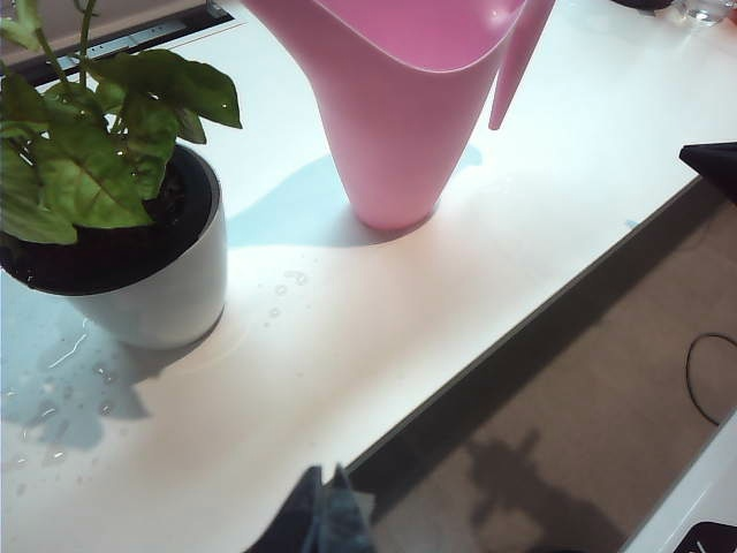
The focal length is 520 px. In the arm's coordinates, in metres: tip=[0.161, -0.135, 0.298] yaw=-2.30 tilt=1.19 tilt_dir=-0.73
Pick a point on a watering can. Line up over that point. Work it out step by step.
Watering can: pixel (400, 72)
Spot straight below the gripper: below the picture
Offset right in the picture ≈ 0.019 m
Offset up in the picture ≈ 0.268 m
Picture right, in the arm's axes = (cos(yaw), sin(yaw)) = (cos(-2.30), sin(-2.30)) = (-0.666, -0.746)
Picture up, in the arm's axes = (-sin(yaw), cos(yaw)) = (0.746, -0.666)
Move = offset right × picture right + offset up × picture up = 0.019 × (-0.666, -0.746) + 0.268 × (0.746, -0.666) = (0.187, -0.193) m
Target = tip + move = (0.161, -0.135) + (0.187, -0.193) = (0.348, -0.328) m
Distance to move = √(0.187² + (-0.193)²) = 0.269 m
Lined up already (within 0.02 m)? 0.269 ≥ 0.02, so no
